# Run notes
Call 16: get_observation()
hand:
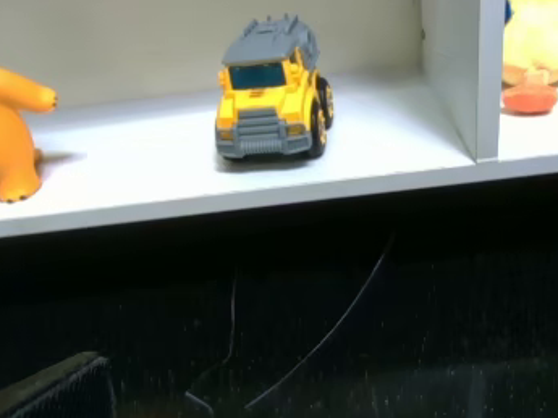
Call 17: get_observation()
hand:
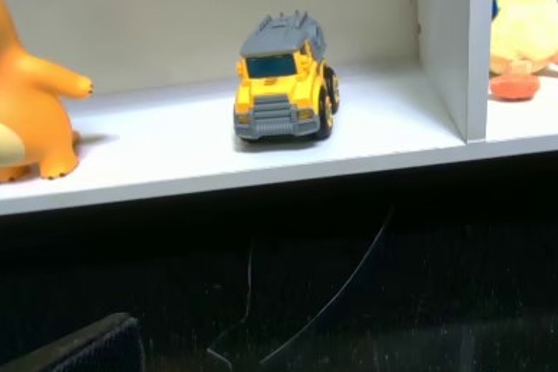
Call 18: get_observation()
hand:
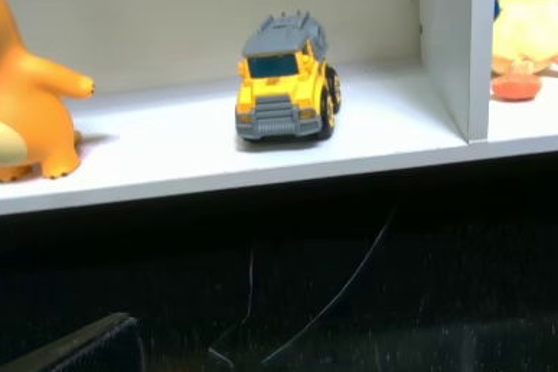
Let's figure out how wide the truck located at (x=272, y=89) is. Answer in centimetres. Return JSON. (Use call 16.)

{"estimate_cm": 7.3}

